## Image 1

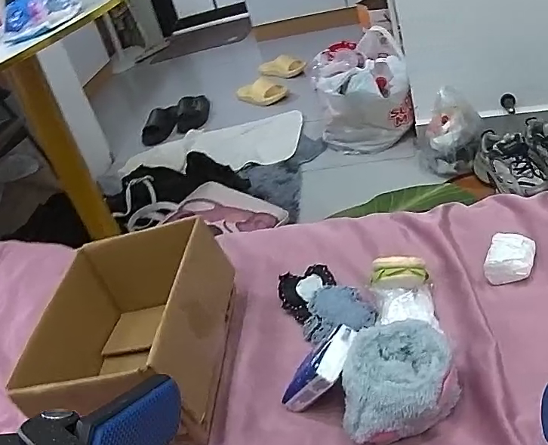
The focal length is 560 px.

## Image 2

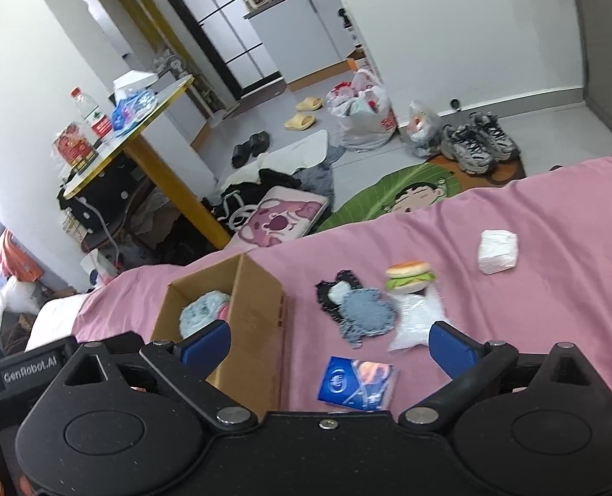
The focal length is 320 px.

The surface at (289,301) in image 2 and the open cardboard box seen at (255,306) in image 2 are 8.4 centimeters apart.
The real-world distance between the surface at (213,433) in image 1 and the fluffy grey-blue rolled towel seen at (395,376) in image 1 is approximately 16.7 centimeters.
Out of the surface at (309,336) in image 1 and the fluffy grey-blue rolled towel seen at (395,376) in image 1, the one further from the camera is the surface at (309,336) in image 1.
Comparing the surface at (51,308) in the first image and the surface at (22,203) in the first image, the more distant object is the surface at (22,203) in the first image.
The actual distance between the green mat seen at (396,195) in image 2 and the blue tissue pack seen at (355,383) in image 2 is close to 90.9 centimeters.
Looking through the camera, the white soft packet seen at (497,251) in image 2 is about 28.3 centimeters away.
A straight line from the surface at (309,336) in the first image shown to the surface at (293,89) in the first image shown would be 168.1 centimeters long.
